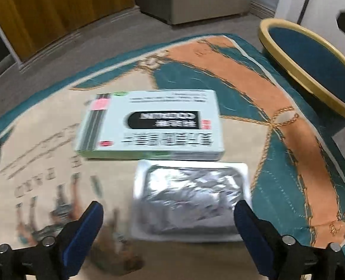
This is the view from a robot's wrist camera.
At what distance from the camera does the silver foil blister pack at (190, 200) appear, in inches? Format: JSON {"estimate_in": 5}
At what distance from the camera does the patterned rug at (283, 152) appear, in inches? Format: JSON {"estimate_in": 6}
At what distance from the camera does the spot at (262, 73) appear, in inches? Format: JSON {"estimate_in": 8}
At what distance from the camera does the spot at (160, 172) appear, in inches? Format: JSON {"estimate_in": 6}
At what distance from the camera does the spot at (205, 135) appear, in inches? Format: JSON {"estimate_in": 6}
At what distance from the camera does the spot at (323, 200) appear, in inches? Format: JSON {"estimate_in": 5}
